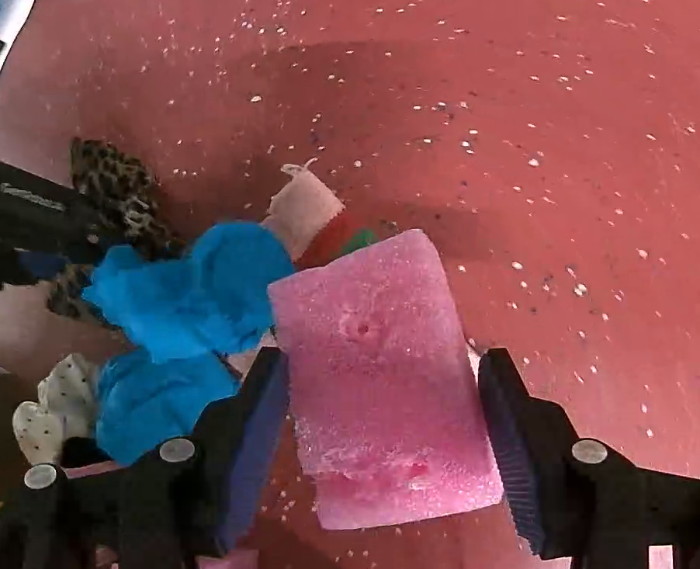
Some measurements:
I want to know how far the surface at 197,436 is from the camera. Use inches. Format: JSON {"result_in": 3.4}
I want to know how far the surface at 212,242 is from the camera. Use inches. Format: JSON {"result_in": 8.3}
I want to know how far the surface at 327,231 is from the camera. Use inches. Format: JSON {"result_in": 8.9}
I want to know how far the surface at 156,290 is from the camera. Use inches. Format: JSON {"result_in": 7.9}
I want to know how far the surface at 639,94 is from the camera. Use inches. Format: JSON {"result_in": 8.3}
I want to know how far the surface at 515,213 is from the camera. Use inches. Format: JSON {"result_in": 8.7}
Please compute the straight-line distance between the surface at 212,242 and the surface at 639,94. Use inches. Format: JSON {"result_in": 9.3}
